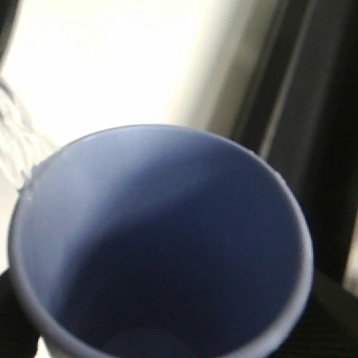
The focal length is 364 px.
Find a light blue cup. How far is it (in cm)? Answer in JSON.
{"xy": [161, 239], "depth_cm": 13.4}
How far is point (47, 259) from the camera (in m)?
0.10
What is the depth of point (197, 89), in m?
0.42
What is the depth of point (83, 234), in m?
0.12
